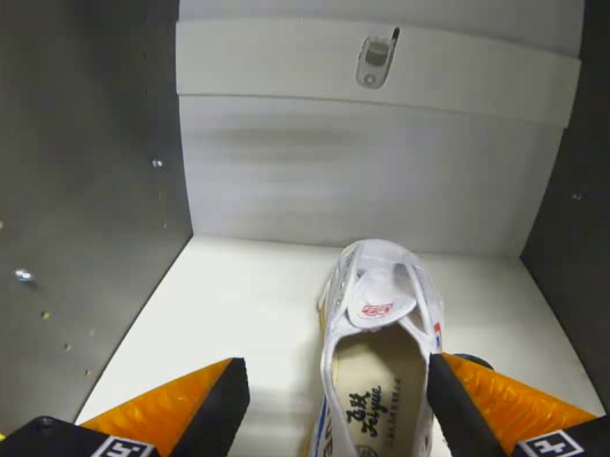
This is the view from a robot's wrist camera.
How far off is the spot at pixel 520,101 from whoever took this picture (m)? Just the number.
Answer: 0.264
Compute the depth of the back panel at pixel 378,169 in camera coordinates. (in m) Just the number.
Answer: 0.317
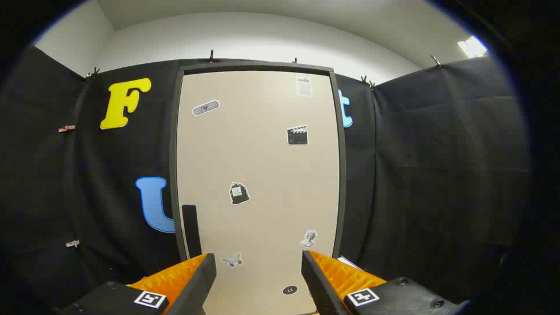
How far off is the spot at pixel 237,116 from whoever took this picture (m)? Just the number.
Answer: 0.352
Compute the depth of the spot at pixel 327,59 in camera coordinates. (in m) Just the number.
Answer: 1.131
